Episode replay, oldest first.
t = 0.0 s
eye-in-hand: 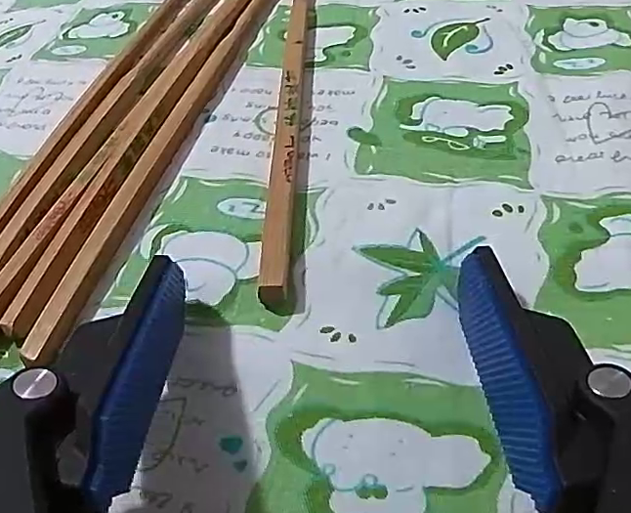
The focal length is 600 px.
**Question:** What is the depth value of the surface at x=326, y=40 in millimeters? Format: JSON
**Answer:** {"estimate_mm": 193}

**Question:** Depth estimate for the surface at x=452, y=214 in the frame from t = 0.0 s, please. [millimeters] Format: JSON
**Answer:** {"estimate_mm": 139}

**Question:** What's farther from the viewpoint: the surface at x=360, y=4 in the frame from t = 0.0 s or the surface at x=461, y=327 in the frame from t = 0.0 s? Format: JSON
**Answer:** {"estimate": "surface at x=360, y=4 in the frame from t = 0.0 s"}

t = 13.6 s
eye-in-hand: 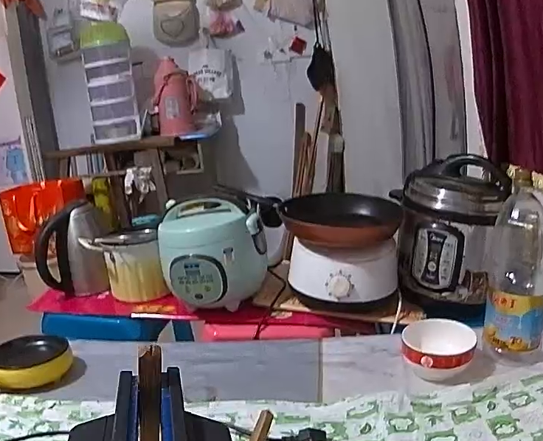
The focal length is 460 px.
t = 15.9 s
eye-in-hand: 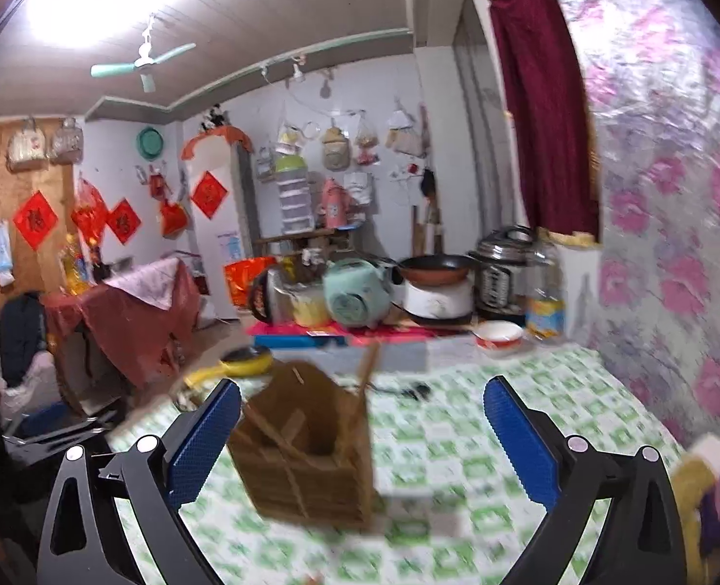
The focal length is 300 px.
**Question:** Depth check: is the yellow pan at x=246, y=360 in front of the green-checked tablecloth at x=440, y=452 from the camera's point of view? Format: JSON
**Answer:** {"estimate": false}

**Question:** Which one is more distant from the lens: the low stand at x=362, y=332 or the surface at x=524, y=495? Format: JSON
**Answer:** {"estimate": "low stand at x=362, y=332"}

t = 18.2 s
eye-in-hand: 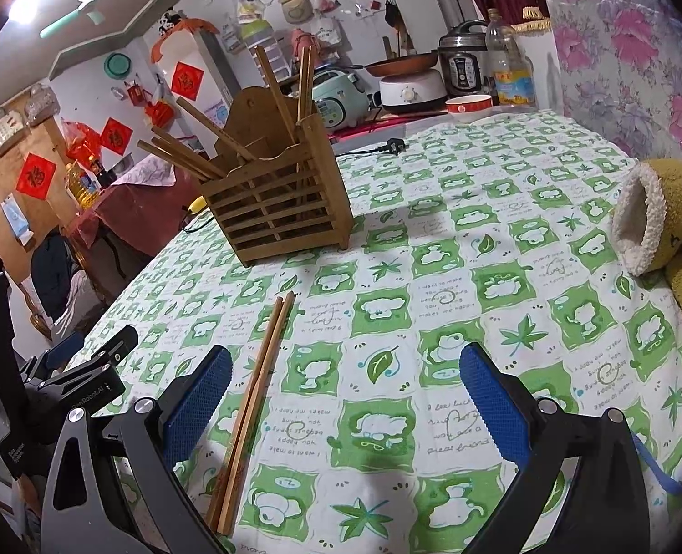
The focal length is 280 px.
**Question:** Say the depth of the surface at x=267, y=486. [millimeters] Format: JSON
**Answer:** {"estimate_mm": 125}

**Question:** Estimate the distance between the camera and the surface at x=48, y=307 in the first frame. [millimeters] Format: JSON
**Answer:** {"estimate_mm": 129}

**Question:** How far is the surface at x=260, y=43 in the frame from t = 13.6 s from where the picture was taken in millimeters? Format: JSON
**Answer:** {"estimate_mm": 2278}

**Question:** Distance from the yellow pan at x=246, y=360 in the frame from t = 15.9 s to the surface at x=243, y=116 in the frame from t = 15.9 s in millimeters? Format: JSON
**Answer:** {"estimate_mm": 2590}

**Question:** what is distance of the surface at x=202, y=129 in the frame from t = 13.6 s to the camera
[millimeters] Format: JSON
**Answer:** {"estimate_mm": 2145}

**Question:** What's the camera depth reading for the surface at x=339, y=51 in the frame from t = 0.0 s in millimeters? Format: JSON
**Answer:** {"estimate_mm": 188}

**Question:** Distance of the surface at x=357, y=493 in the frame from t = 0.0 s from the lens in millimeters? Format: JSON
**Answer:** {"estimate_mm": 101}

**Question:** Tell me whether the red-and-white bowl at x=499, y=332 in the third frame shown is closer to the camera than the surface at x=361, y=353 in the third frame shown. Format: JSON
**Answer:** {"estimate": true}

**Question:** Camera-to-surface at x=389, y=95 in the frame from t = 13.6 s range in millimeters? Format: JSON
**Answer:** {"estimate_mm": 2136}

